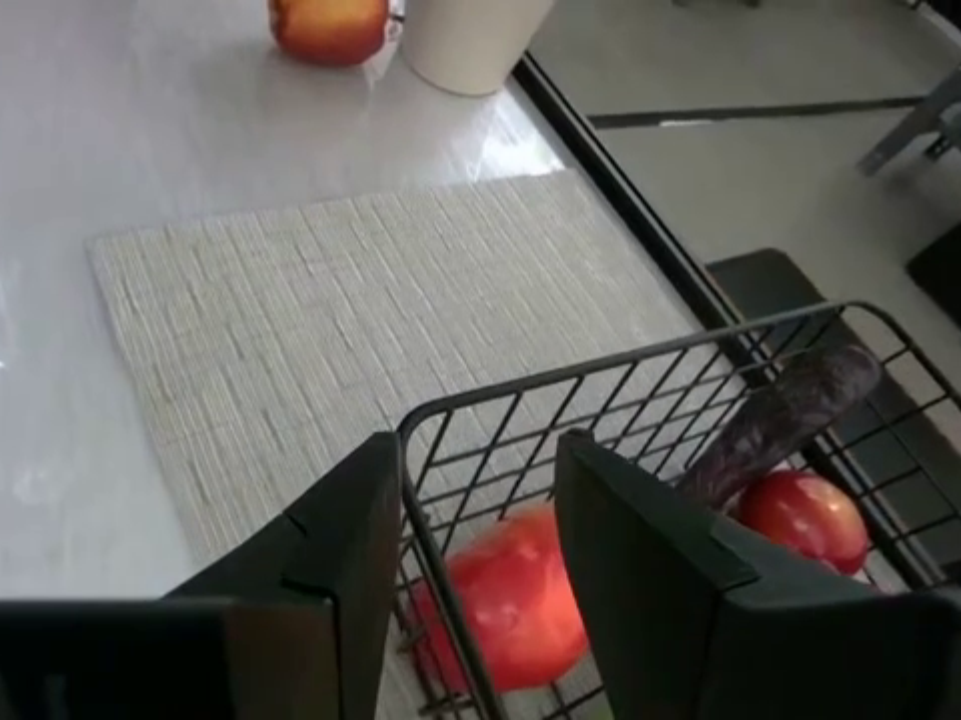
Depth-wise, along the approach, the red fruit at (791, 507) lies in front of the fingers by 0.173 m.
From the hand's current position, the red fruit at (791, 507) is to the right.
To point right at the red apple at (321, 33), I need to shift 0.086 m to the left and 0.108 m up.
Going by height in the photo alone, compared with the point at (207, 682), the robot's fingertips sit higher.
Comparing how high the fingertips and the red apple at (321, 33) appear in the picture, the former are lower.
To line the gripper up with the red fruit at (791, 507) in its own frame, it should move 0.165 m to the right and 0.123 m down.
